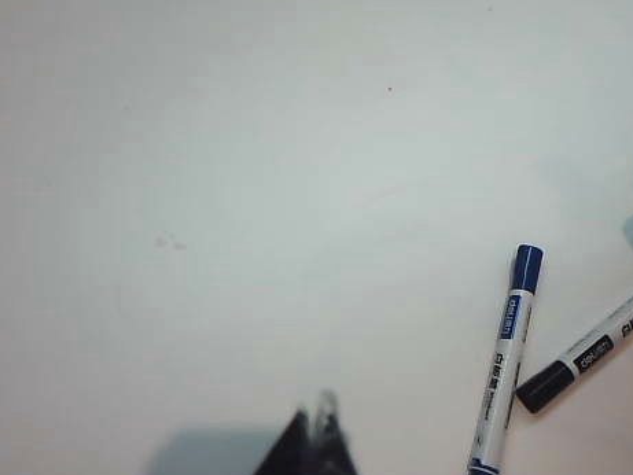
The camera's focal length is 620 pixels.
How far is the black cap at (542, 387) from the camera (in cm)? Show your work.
Real size ≈ 3.4 cm
Endpoints: (523, 403), (567, 366)
Apparent size = √((567 - 523)² + (403 - 366)²) = 57 px
Depth = focal length · real size / apparent size = 620 · 3.4 / 57 = 37.0 cm
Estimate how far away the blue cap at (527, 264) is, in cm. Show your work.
Real size ≈ 2.9 cm
Endpoints: (522, 289), (531, 246)
Apparent size = √((531 - 522)² + (289 - 246)²) = 44 px
Depth = focal length · real size / apparent size = 620 · 2.9 / 44 = 40.9 cm
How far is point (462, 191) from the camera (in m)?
0.433
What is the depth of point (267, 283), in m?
0.397
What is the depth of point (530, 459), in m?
0.351
